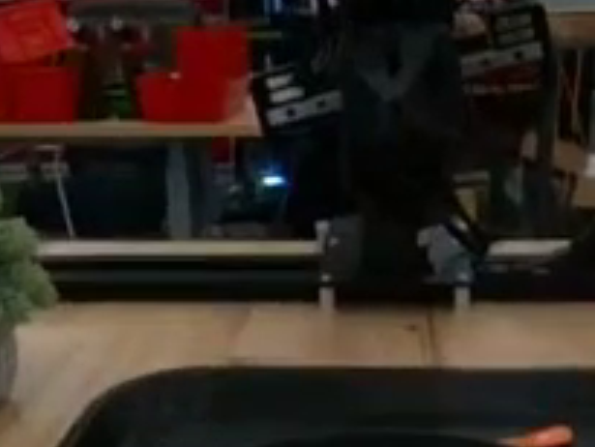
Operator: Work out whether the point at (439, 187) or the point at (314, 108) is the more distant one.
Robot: the point at (439, 187)
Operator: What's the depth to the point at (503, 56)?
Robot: ~22.7 inches
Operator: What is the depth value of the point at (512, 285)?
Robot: ~29.4 inches
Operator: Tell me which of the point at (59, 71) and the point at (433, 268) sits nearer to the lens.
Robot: the point at (433, 268)
